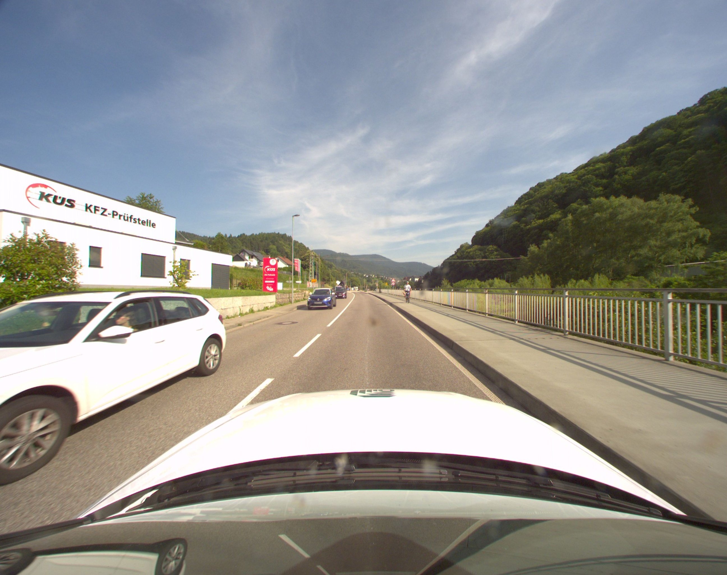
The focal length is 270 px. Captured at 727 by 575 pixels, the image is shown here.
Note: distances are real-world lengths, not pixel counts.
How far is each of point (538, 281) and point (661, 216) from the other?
160 feet

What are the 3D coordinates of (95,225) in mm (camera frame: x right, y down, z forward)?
(-17749, -3875, 17662)

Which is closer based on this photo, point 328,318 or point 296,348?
point 296,348

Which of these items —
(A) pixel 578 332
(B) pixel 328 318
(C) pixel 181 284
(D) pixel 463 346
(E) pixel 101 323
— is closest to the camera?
(E) pixel 101 323

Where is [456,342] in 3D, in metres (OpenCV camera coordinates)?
(2.07, 1.31, 6.39)

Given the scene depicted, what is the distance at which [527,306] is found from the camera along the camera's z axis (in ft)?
28.5

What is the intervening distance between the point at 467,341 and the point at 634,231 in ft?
269

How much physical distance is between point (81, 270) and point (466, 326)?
39.4ft

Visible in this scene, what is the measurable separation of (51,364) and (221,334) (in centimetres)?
275

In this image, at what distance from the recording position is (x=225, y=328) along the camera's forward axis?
5.45 metres

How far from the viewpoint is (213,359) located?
514cm

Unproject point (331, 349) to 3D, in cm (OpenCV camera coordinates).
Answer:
(-91, 154, 671)

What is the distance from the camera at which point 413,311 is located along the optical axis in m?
14.9

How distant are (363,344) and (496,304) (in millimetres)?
6356

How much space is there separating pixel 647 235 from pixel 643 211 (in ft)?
21.3

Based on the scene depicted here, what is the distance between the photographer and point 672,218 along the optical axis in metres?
58.2

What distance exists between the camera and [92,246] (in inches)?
570

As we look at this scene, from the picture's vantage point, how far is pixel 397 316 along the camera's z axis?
14370mm

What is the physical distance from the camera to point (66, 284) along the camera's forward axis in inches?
319

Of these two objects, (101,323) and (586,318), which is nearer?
(101,323)

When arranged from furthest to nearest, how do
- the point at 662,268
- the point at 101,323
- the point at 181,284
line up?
the point at 662,268 → the point at 181,284 → the point at 101,323

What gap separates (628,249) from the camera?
63297 millimetres

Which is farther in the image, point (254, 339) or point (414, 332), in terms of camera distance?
point (414, 332)
